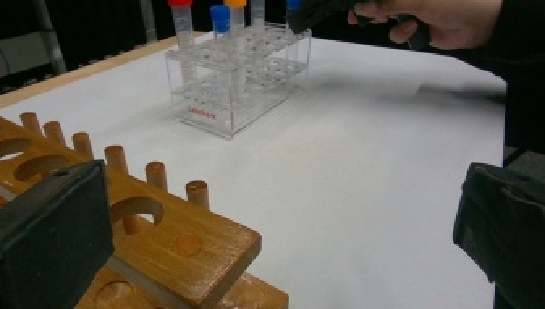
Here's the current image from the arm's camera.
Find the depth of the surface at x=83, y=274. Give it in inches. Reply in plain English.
Relative to the camera, the surface at x=83, y=274 sits at a depth of 3 inches.

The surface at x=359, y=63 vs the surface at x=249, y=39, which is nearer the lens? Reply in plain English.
Measured from the camera, the closer of the surface at x=359, y=63 and the surface at x=249, y=39 is the surface at x=249, y=39.

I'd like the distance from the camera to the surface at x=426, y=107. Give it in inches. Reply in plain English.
Relative to the camera, the surface at x=426, y=107 sits at a depth of 16 inches.

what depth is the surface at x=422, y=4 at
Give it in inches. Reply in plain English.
Relative to the camera, the surface at x=422, y=4 sits at a depth of 14 inches.

